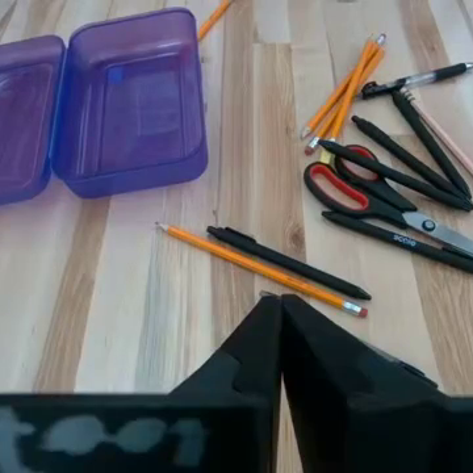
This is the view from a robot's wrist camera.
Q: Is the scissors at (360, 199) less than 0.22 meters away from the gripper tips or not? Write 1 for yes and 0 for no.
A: 0
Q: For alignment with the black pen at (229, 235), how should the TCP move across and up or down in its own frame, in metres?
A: left 0.024, down 0.063
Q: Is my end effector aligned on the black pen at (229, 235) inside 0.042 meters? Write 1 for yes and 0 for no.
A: 0
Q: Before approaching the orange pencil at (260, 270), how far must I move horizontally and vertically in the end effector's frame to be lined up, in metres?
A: right 0.002, down 0.084
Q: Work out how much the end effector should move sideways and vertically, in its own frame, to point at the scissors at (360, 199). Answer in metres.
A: right 0.092, down 0.039
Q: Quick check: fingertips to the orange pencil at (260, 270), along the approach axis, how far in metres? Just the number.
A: 0.219
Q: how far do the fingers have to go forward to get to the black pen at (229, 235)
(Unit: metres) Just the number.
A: 0.242
